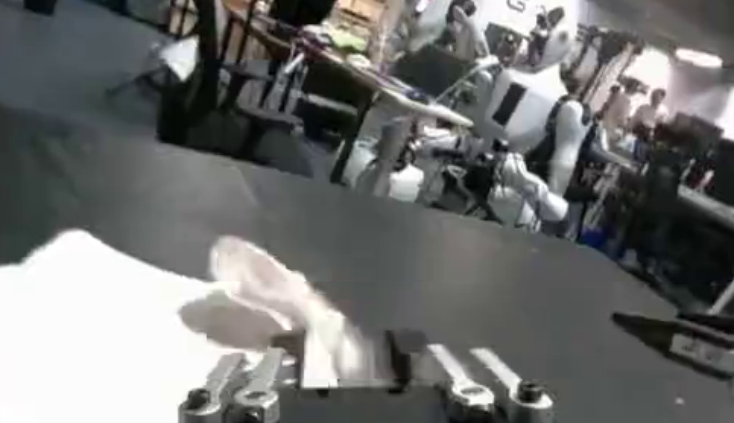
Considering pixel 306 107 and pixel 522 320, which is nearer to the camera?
pixel 522 320

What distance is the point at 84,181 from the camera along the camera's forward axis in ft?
1.279

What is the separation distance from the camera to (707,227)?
3.448 metres

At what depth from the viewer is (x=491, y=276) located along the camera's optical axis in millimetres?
548

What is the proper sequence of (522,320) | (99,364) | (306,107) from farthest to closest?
(306,107)
(522,320)
(99,364)

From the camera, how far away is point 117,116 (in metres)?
2.708

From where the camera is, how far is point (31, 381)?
0.698ft

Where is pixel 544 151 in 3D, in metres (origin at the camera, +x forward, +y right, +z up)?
(1.979, 0.673, 0.228)

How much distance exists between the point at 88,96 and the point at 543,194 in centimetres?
252.6

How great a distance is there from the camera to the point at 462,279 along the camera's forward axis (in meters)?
0.511

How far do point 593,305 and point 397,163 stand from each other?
59.68 inches

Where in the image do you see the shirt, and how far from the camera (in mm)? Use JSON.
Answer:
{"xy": [11, 352], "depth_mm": 221}

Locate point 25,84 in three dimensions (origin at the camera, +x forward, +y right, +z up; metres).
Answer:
(2.582, -1.866, 0.694)

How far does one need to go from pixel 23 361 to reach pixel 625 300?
638 mm

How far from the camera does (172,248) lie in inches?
14.04

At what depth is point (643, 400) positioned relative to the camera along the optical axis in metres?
0.434

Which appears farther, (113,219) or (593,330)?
(593,330)

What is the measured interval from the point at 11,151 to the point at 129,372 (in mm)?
260
